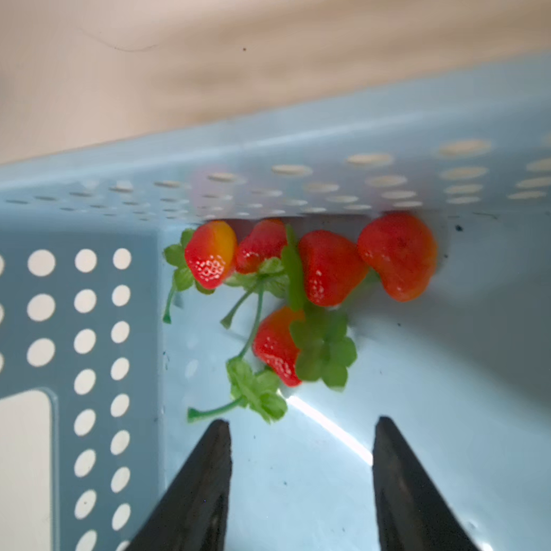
Operator: lateral delta fingertips to the blue basket at pixel 41,312
Robot: 9.1 cm left
Operator: How far is it, along the gripper's heading, from the fingertips to the blue basket at pixel 41,312?
Robot: ~4.3 cm
